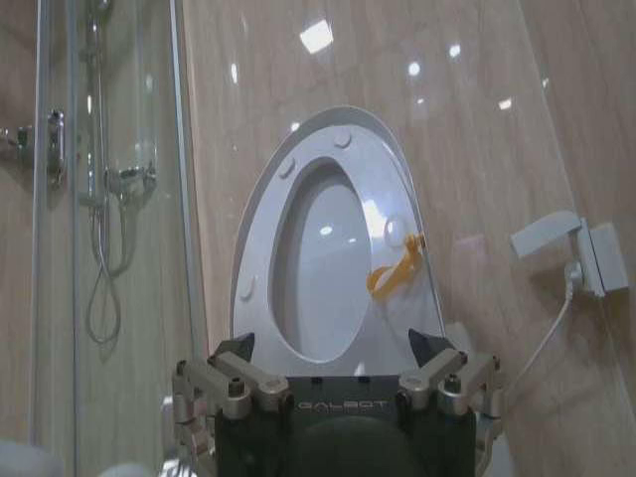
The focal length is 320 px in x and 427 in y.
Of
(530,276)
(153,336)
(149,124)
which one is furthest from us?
(149,124)

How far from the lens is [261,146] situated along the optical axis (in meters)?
1.05

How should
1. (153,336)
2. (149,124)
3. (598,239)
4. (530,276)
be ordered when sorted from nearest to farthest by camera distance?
(598,239) < (530,276) < (153,336) < (149,124)

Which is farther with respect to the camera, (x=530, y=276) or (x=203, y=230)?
(x=203, y=230)

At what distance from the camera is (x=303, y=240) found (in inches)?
25.58

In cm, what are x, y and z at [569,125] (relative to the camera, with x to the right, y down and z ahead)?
(49.4, -17.8, 63.5)

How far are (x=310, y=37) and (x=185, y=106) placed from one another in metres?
0.52

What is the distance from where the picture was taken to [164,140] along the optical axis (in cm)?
117.8

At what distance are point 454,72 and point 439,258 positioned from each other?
0.35 metres

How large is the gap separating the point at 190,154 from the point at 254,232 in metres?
0.62

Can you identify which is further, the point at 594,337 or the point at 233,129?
the point at 233,129

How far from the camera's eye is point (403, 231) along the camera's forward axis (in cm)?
48.1

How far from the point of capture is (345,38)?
0.97 meters

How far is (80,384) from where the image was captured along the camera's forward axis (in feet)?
2.37

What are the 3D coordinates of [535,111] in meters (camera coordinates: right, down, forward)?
(0.456, -0.213, 0.683)

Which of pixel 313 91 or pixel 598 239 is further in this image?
pixel 313 91

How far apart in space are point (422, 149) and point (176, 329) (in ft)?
2.74

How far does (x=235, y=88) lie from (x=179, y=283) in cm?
54.0

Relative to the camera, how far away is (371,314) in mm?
472

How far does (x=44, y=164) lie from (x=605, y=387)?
1.25 metres

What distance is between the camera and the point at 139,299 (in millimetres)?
928

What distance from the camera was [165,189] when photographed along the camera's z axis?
1122 mm

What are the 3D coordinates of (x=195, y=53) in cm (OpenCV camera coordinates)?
(-50.0, -56.5, 125.5)
